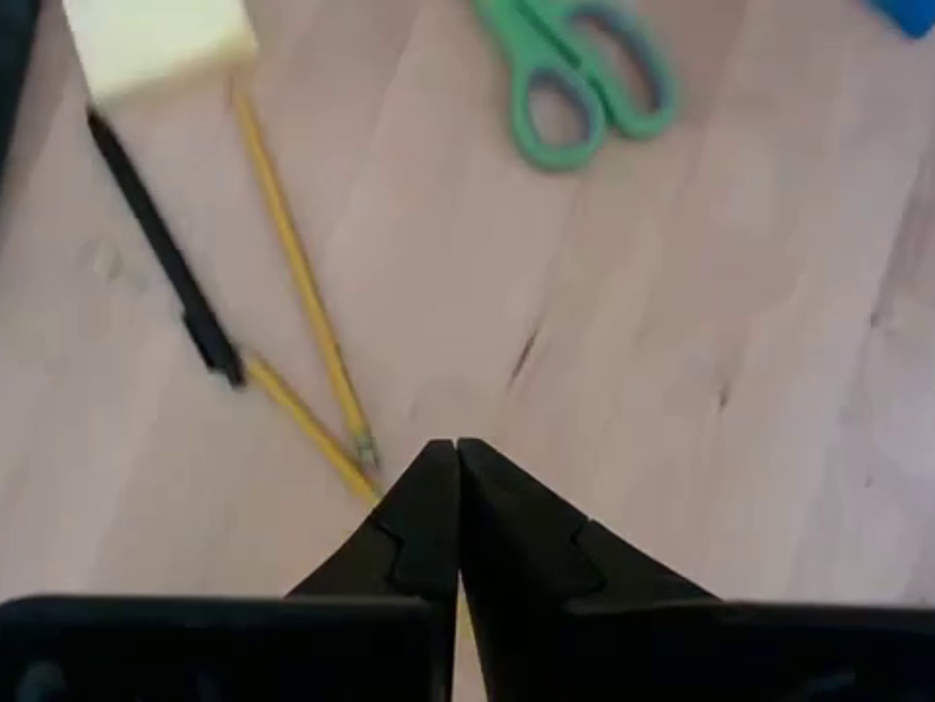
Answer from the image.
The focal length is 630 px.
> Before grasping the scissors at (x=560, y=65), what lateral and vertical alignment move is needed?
The offset is 6.9 centimeters right and 8.2 centimeters up.
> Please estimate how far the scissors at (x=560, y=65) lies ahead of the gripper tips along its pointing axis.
I'd say 20.8 centimeters.
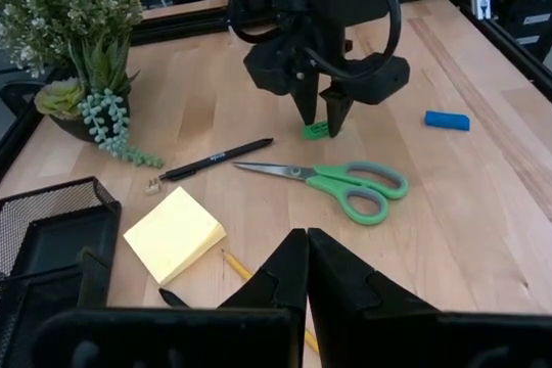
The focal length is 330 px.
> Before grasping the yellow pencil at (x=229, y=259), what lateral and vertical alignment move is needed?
The offset is 5.4 centimeters left and 11.6 centimeters down.
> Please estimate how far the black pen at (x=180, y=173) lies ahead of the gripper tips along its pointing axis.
I'd say 27.9 centimeters.
